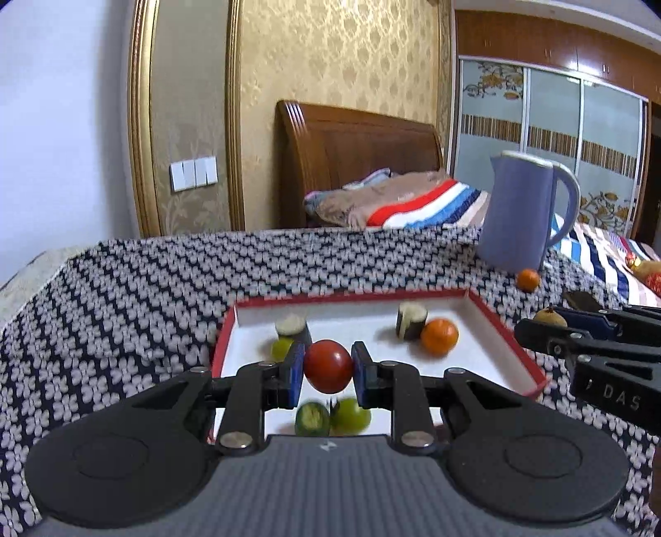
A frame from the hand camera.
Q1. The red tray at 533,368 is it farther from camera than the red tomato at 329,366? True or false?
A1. True

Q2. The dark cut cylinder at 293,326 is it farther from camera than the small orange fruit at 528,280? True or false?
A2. False

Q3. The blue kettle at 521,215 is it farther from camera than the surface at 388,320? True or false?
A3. True

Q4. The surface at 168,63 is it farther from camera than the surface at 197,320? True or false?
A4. True

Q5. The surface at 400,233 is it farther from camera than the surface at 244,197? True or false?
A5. False

